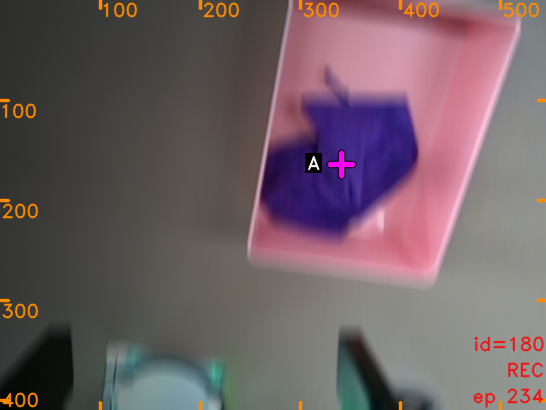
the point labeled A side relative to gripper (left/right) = Right.
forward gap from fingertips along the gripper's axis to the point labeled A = 393 mm.
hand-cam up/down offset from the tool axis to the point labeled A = 30 mm up.
